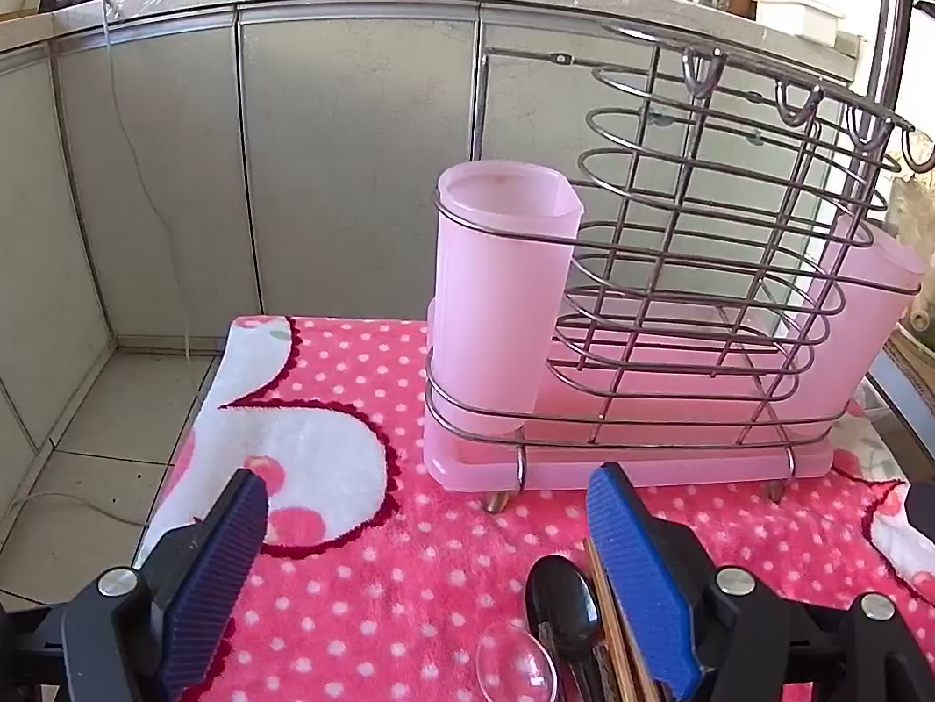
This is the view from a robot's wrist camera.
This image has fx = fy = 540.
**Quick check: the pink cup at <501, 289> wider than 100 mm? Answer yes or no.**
no

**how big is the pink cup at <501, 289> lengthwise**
117 mm

